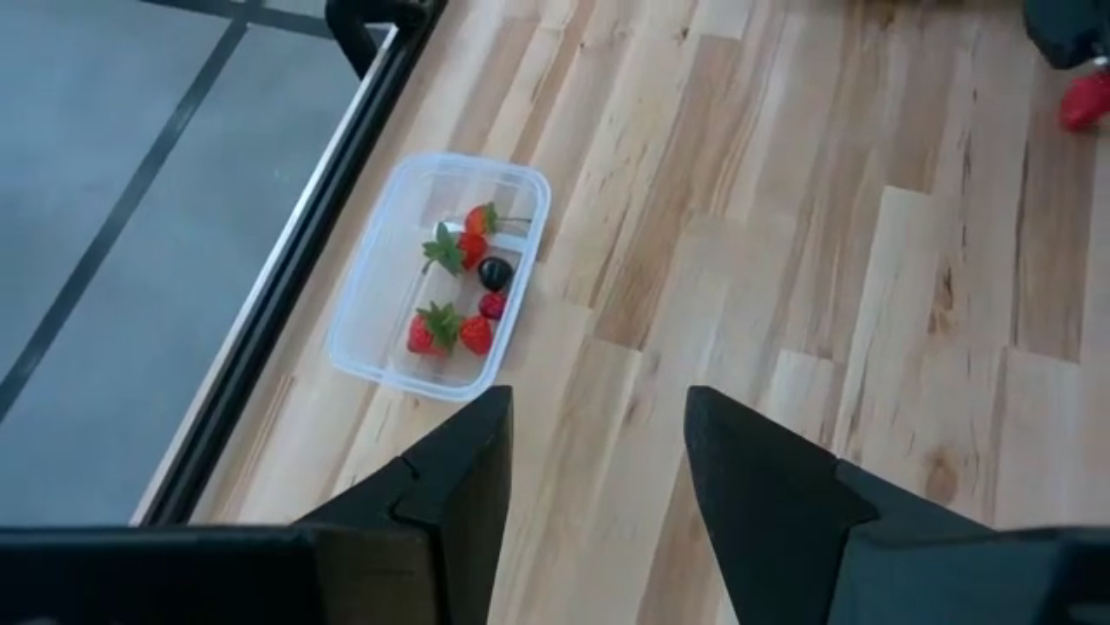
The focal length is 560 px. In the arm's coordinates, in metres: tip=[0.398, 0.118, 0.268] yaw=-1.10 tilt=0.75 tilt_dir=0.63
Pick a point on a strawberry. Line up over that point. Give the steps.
Strawberry: pixel (476, 332)
Going straight down, the gripper lands at: (641, 505)
Offset right in the picture: about -0.112 m
Offset up in the picture: about 0.121 m
Picture right, in the arm's axes = (cos(yaw), sin(yaw)) = (cos(-1.10), sin(-1.10)) = (0.454, -0.891)
Picture up, in the arm's axes = (-sin(yaw), cos(yaw)) = (0.891, 0.454)
Move = offset right * picture right + offset up * picture up = -0.112 * (0.454, -0.891) + 0.121 * (0.891, 0.454) = (0.057, 0.155) m
Target = tip + move = (0.398, 0.118) + (0.057, 0.155) = (0.455, 0.273) m
Length of the move = sqrt(0.057^2 + 0.155^2) = 0.165 m
Lined up before the move (within 0.02 m)? 0.165 >= 0.02, so no
